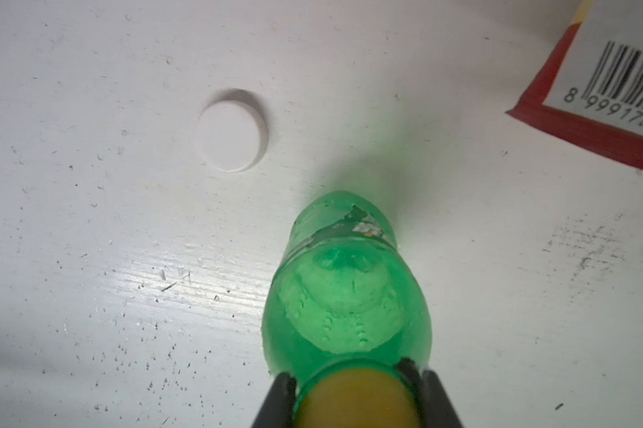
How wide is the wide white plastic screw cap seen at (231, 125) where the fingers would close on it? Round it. My estimate is 4 centimeters.
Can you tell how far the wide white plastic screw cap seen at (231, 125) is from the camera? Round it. 21 centimeters or so.
